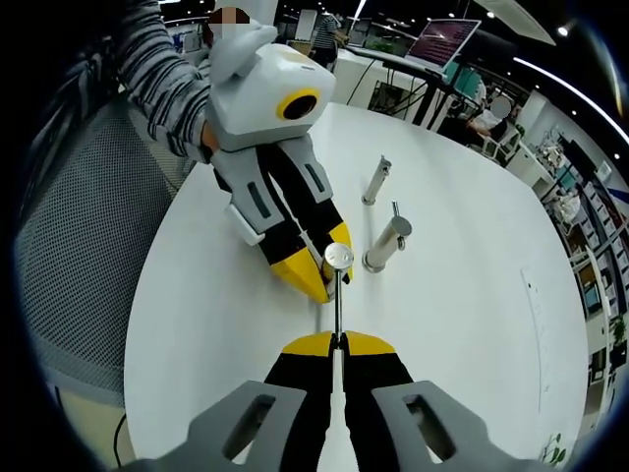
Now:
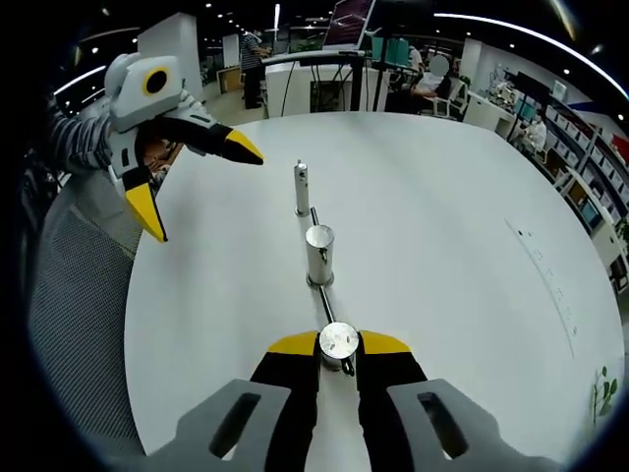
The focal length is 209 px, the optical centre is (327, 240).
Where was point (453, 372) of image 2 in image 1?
[453, 376]
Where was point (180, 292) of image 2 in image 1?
[232, 233]
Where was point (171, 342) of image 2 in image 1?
[208, 279]
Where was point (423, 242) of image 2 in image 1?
[456, 262]
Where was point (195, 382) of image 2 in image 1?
[224, 325]
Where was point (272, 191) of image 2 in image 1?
[342, 172]
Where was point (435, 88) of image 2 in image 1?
[491, 128]
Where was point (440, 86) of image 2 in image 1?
[496, 127]
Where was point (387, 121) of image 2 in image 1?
[446, 146]
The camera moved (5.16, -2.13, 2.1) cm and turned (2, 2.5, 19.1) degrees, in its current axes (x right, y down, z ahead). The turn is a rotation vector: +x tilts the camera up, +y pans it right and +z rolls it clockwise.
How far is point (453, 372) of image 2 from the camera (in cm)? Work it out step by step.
Match in image 1: (453, 376)
Lens distortion: too large to triangulate
Depth ≈ 13.4 cm
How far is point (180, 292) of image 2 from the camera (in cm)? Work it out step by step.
Match in image 1: (232, 233)
Lens distortion: too large to triangulate
Depth ≈ 17.4 cm
